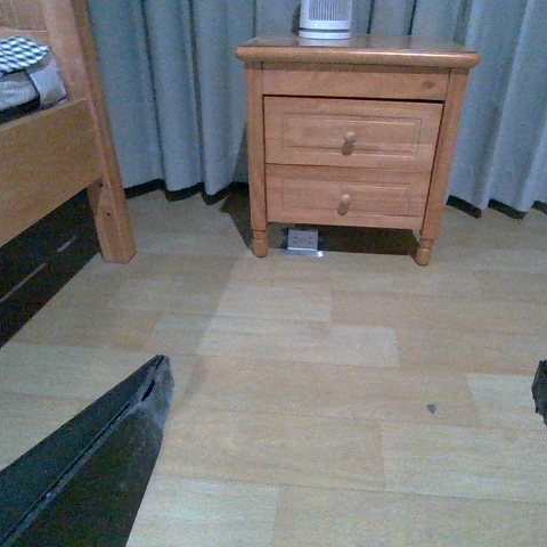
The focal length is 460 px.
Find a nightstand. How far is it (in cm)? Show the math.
Position in the image: (354, 116)
Opposite edges: (247, 141), (453, 152)
Size in pixels = sqrt((453 - 247)^2 + (152 - 141)^2) = 206 px
Actual size ≈ 44.4 cm
Depth = focal length * actual size / size in pixels = 460 * 44.4 / 206 = 99.1 cm
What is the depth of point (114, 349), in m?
0.873
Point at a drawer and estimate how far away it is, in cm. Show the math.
Position in the image: (309, 131)
Opposite edges: (265, 128), (436, 138)
Size in pixels = sqrt((436 - 265)^2 + (138 - 128)^2) = 171 px
Actual size ≈ 36.4 cm
Depth = focal length * actual size / size in pixels = 460 * 36.4 / 171 = 97.9 cm
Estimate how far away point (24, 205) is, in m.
0.756
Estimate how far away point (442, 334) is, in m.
0.935
